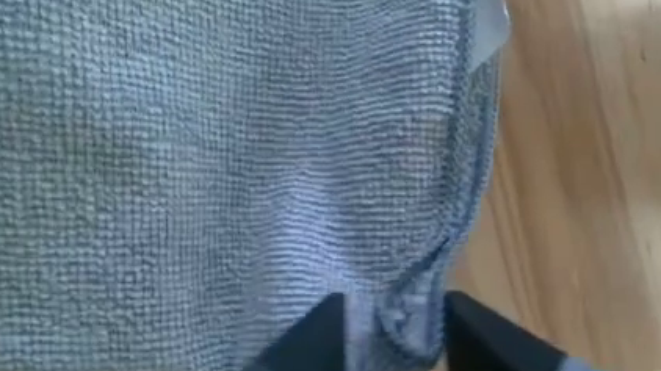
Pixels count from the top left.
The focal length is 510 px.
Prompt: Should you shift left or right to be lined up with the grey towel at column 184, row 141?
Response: My answer: left.

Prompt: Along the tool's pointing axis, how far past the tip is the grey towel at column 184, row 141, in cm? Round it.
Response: 3 centimeters from the fingertips.

